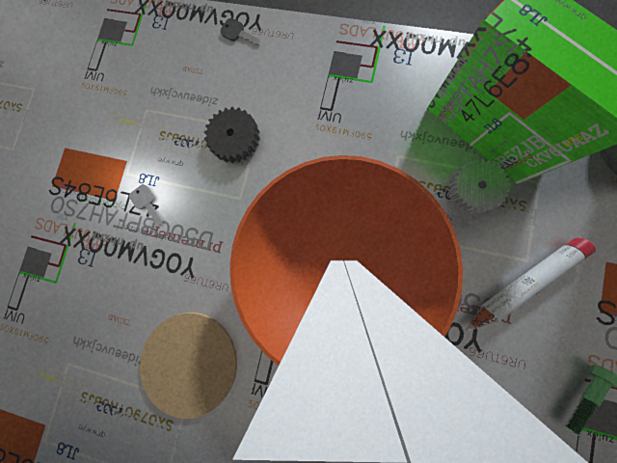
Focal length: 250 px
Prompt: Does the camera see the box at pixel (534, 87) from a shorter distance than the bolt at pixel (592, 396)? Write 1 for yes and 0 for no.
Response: 1

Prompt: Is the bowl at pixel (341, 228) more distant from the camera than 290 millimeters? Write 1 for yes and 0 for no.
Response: 0

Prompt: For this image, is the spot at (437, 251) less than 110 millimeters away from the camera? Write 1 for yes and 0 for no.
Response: 0

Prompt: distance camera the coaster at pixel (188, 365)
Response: Approx. 22.7 centimeters

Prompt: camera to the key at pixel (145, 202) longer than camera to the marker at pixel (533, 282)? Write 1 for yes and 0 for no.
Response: 1

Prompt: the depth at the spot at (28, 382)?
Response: Approx. 24.2 centimeters

